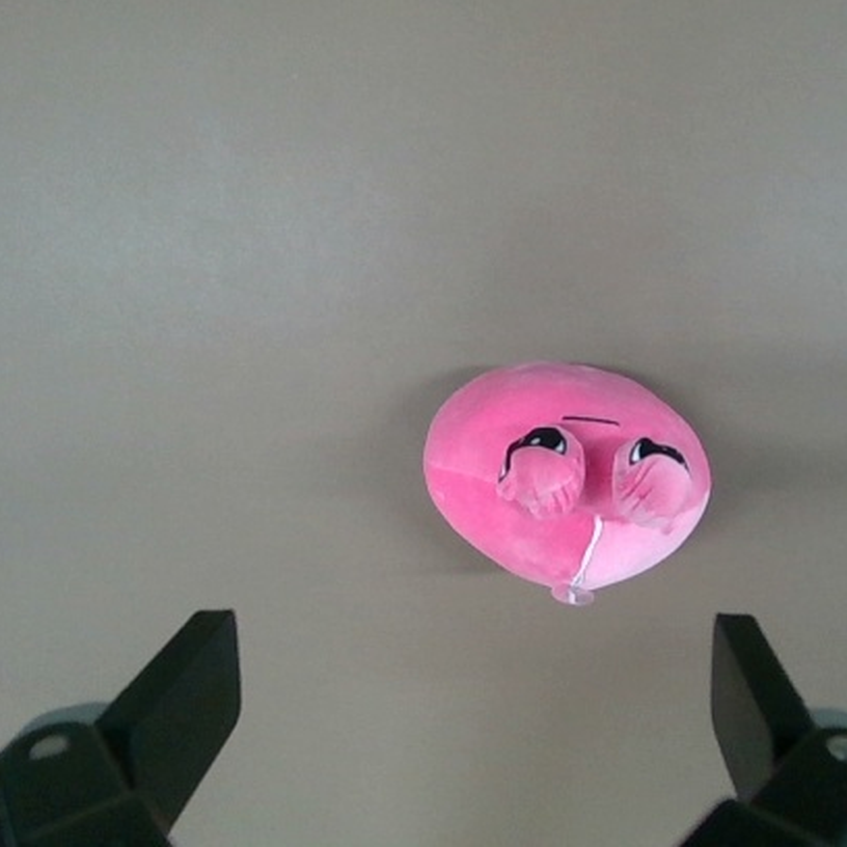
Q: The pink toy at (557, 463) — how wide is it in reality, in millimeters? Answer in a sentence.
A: For the pink toy at (557, 463), the width is 174 millimeters.
